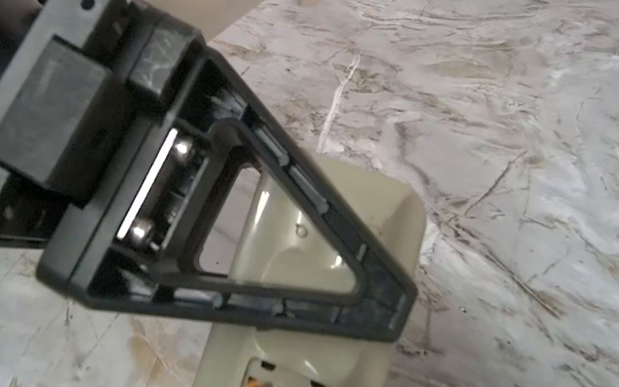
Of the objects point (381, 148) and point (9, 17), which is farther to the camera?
point (381, 148)

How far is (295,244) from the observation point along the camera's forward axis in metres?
0.135

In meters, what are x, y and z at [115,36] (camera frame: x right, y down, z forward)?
(-0.046, -0.034, 0.108)

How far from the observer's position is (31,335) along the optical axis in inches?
11.37

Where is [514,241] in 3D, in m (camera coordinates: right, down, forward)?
(0.135, 0.028, 0.349)

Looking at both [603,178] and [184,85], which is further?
[603,178]

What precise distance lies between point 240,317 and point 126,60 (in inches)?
2.52

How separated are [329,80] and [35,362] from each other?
323mm

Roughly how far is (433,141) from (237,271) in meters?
0.308

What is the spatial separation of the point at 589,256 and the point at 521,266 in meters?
0.047

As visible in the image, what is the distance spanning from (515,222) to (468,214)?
3.1 centimetres

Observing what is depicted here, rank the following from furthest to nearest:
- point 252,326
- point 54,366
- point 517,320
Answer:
point 517,320
point 54,366
point 252,326

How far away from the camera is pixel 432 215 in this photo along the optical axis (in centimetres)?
36.1

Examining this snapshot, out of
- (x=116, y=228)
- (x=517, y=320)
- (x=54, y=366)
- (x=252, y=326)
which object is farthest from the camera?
(x=517, y=320)

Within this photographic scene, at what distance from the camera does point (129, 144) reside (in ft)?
0.373

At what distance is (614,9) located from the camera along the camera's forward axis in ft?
1.868

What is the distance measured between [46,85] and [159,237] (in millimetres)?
43

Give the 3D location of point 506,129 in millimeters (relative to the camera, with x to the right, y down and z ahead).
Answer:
(161, -52, 427)

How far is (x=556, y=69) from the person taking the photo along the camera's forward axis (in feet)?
1.592

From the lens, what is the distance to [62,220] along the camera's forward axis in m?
0.111

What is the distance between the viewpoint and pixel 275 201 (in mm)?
138

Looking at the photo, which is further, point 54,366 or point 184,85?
point 54,366

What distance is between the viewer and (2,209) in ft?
0.318
